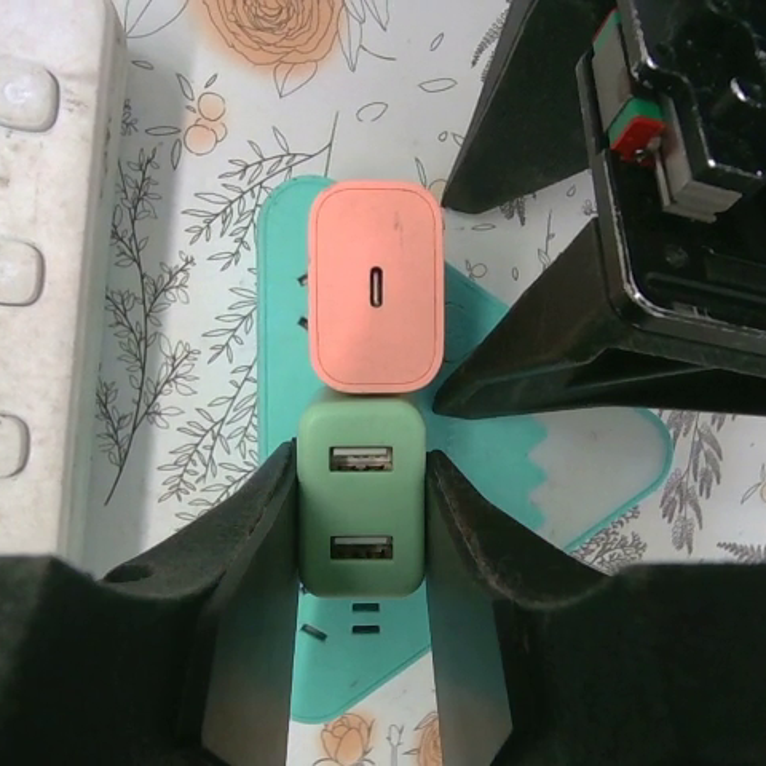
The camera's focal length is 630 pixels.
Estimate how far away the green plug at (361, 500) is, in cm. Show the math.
Actual span ≈ 4.0 cm
Edges: (361, 398), (361, 597)
Span in pixels = 597 − 398 = 199 px
Distance = focal length × actual span / span in pixels = 630 × 4.0 / 199 = 12.7 cm
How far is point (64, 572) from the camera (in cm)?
3.5
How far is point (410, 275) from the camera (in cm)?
12.6
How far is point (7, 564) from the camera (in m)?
0.04
